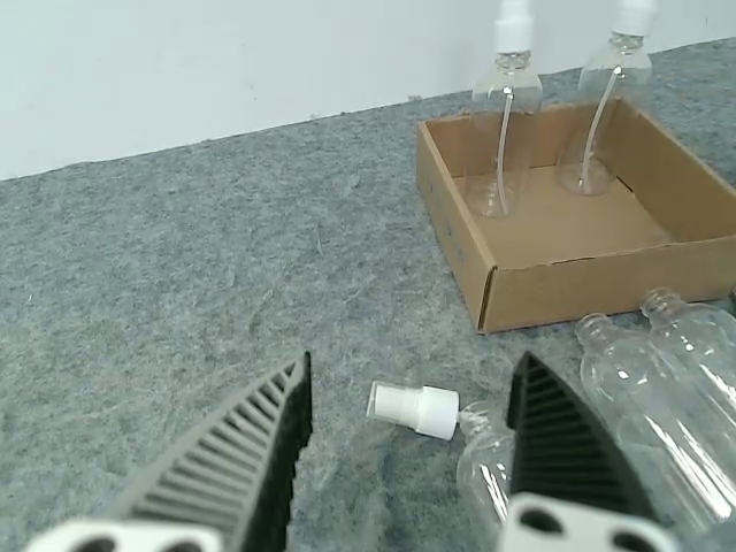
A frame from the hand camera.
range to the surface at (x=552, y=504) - 8 cm
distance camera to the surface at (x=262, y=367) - 29 cm
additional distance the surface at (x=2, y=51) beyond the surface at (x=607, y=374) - 11 cm
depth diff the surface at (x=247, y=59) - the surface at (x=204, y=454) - 35 cm
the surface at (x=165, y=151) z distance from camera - 47 cm
